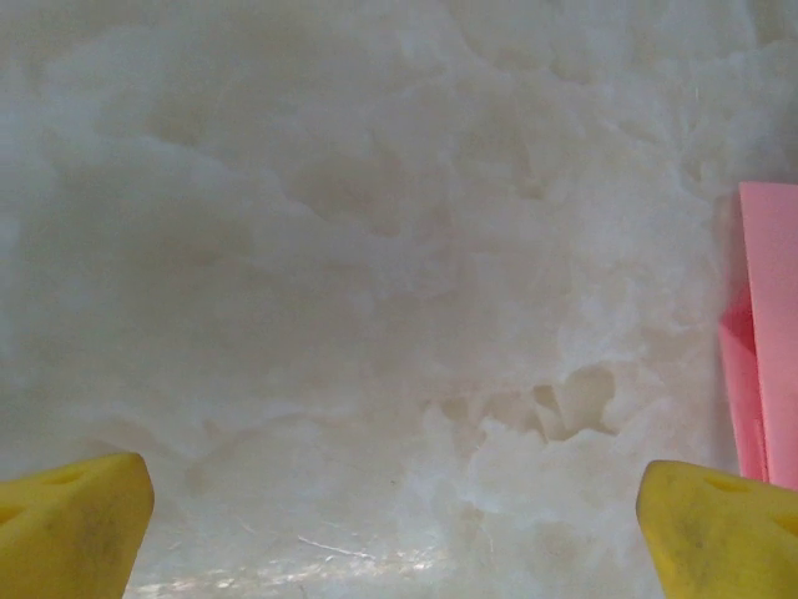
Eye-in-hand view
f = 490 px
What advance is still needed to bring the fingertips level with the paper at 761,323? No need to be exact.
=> ~4 in.
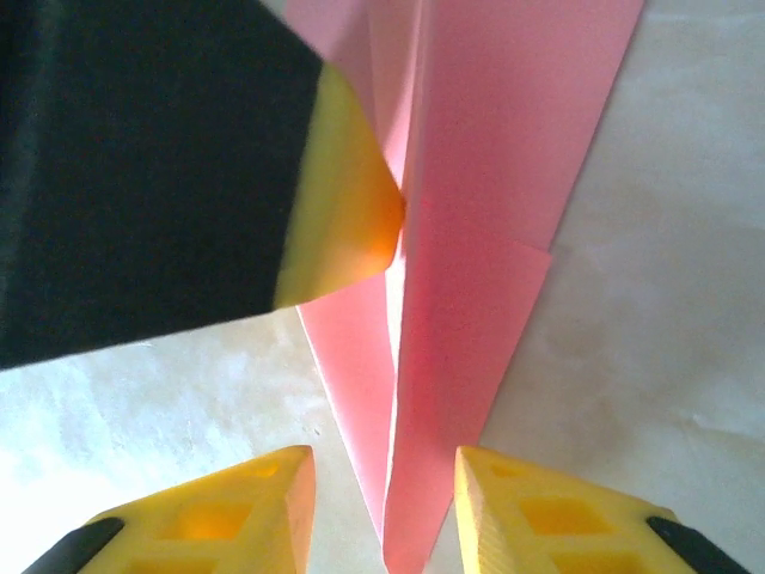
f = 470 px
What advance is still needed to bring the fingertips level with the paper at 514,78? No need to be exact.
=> ~2 in.
